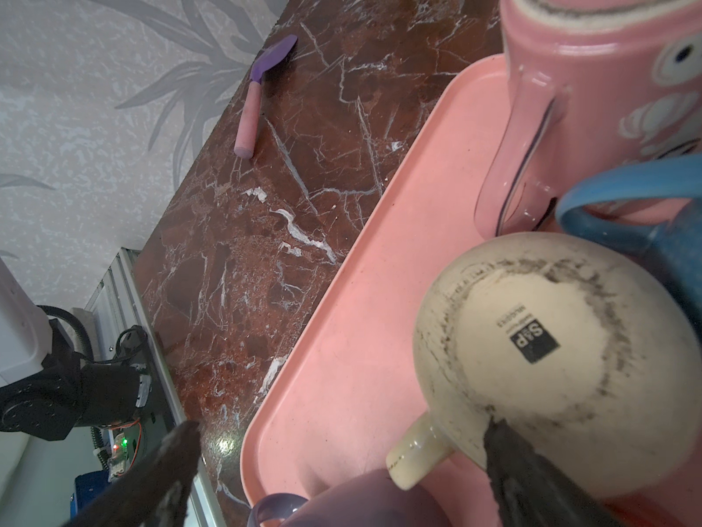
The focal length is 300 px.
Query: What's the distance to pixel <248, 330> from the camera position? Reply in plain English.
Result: Pixel <248, 330> appears at a camera distance of 0.309m.
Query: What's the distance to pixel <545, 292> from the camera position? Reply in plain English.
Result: Pixel <545, 292> appears at a camera distance of 0.104m.
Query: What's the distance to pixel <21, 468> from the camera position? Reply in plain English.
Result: Pixel <21, 468> appears at a camera distance of 0.492m.
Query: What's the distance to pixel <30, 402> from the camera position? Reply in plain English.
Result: Pixel <30, 402> appears at a camera distance of 0.255m.
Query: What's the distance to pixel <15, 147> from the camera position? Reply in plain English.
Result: Pixel <15, 147> appears at a camera distance of 0.420m.
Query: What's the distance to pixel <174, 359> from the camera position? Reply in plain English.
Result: Pixel <174, 359> appears at a camera distance of 0.362m.
